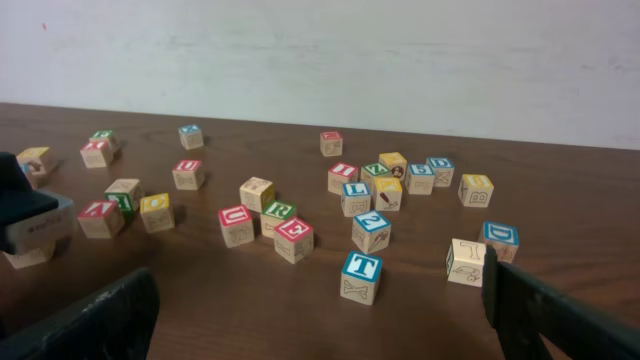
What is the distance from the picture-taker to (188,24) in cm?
58.1

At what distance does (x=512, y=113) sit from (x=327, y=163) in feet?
1.10

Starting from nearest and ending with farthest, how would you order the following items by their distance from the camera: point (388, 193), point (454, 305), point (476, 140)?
1. point (454, 305)
2. point (388, 193)
3. point (476, 140)

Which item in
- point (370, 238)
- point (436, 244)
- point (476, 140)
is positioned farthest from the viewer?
point (476, 140)

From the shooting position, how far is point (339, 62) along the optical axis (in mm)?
565

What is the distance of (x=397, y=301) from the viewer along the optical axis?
29.0 centimetres

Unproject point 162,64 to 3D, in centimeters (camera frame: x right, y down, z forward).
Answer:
(-30.0, -22.2, 62.7)

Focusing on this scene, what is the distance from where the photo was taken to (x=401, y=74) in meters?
0.56

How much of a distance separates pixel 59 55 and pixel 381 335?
80.0cm

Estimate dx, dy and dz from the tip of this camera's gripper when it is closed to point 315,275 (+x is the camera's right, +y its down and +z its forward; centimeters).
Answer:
(-0.1, 5.9, 22.0)

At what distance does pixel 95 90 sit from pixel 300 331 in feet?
2.28

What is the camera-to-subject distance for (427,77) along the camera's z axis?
55.1 cm

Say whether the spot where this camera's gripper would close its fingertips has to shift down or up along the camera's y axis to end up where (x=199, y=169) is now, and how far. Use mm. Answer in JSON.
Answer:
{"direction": "up", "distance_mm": 47}

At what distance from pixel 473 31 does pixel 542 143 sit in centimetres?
23.7

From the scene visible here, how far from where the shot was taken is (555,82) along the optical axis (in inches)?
20.39

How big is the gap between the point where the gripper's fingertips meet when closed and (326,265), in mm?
238

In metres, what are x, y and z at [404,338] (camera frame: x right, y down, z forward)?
(0.071, 0.129, 0.260)

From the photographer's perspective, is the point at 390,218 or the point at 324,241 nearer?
the point at 324,241

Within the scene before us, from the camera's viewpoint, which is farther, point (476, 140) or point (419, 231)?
point (476, 140)

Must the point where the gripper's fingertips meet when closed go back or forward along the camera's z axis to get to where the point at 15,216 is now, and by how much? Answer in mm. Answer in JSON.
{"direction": "forward", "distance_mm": 105}

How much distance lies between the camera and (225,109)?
65.1cm

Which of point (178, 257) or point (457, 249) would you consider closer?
point (457, 249)

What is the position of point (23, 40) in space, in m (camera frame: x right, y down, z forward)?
(-0.599, -0.282, 0.657)

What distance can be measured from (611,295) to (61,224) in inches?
18.23

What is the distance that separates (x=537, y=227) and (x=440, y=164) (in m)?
0.13

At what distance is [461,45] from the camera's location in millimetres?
517

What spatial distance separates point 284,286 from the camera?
0.995 feet
